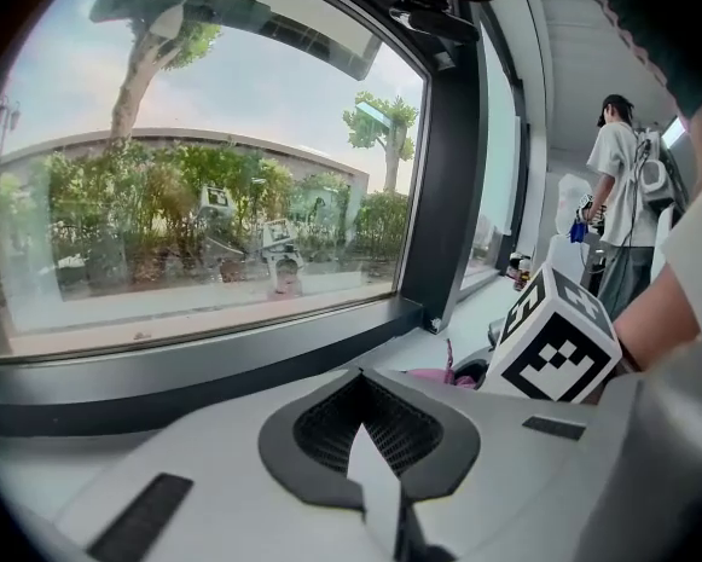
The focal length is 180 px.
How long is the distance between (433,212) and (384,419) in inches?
14.95

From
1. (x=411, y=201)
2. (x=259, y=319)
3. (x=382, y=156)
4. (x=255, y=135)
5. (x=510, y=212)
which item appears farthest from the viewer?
(x=510, y=212)

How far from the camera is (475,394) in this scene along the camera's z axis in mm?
63

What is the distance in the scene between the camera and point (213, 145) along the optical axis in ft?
0.506

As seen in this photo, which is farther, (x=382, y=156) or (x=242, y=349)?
(x=382, y=156)

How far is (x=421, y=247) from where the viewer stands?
381mm

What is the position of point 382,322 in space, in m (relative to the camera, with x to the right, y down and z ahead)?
(0.053, 0.069, 0.300)

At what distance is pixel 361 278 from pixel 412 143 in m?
0.327

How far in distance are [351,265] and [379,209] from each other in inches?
4.94

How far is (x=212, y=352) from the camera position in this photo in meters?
0.172

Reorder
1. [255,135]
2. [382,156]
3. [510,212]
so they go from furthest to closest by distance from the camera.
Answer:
[510,212], [382,156], [255,135]

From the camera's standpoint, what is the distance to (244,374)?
0.161m

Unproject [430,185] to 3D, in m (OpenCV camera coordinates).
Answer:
(0.169, -0.206, 0.346)

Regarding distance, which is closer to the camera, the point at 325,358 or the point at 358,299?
the point at 325,358

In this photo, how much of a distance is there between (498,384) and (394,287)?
355 mm

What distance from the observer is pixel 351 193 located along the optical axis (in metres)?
0.296

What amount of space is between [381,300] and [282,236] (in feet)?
0.788

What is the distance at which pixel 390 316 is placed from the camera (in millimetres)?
326

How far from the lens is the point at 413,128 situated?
1.080ft

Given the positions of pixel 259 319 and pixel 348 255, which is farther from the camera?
pixel 348 255

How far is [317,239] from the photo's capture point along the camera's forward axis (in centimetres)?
28.4

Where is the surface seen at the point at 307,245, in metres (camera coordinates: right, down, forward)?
(-0.067, -0.054, 0.276)

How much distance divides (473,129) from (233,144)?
410mm
